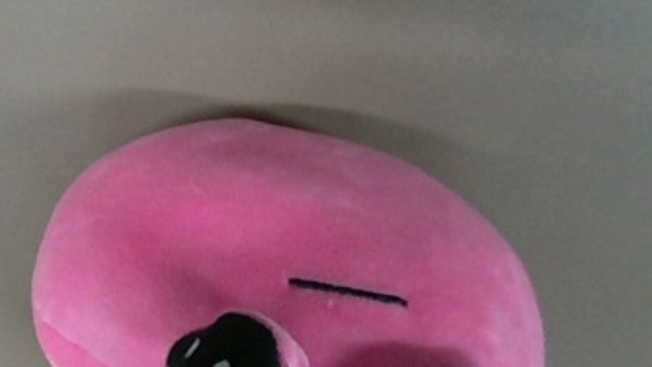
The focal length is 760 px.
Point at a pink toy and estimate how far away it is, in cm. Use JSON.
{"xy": [262, 293], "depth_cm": 21.9}
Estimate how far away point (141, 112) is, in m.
0.332
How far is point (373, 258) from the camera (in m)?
0.227
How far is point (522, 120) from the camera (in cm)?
34.0
